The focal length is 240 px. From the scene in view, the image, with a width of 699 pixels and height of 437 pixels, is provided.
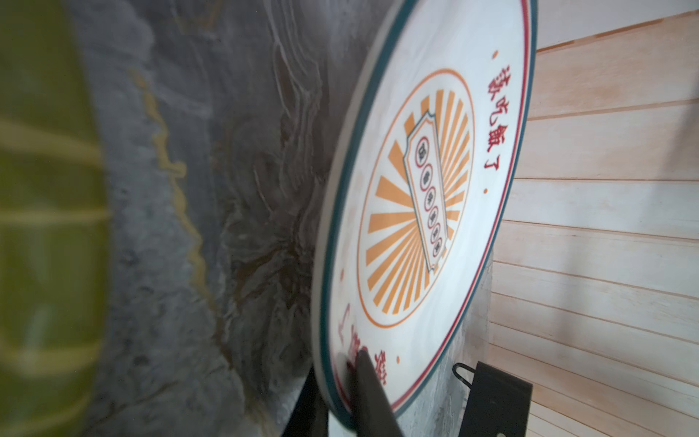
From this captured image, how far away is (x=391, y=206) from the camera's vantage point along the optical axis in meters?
0.105

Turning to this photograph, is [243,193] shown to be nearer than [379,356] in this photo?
Yes

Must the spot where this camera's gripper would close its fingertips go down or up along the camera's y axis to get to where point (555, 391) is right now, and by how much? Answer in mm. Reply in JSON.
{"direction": "down", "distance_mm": 256}

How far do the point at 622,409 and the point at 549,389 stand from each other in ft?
0.316

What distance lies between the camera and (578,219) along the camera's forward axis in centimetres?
31.4

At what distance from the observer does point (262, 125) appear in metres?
0.069

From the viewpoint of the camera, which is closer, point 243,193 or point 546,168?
point 243,193

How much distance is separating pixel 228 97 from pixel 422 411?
26.4 cm

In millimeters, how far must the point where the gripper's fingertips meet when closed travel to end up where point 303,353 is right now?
15

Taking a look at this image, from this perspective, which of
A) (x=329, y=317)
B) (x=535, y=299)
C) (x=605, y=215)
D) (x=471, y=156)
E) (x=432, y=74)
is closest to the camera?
(x=329, y=317)

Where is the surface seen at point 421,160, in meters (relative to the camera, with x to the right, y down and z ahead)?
(0.037, -0.028, 0.114)

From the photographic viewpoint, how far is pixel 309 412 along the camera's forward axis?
65 millimetres

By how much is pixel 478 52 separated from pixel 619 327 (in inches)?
18.32

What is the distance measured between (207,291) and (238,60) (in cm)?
5.6

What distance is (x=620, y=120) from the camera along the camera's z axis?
0.251 meters

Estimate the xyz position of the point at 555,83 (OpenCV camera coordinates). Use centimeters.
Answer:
(22.9, -14.3, 26.4)

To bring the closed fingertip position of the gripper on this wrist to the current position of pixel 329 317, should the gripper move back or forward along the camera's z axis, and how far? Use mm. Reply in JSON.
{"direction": "back", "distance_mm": 29}

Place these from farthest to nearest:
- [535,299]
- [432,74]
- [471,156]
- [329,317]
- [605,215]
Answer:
1. [535,299]
2. [605,215]
3. [471,156]
4. [432,74]
5. [329,317]

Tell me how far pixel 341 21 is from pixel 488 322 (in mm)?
487

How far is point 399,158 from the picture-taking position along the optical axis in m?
0.100

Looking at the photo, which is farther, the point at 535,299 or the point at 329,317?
the point at 535,299

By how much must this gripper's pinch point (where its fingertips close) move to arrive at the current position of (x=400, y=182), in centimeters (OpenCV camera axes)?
(2.6, -6.8, 1.1)

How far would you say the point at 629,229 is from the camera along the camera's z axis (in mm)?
291

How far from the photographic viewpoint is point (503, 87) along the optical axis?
13.8 centimetres

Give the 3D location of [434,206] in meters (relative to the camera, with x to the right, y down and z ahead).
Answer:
(0.051, -0.010, 0.137)

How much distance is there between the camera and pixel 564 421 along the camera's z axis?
510 millimetres

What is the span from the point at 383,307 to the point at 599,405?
0.609m
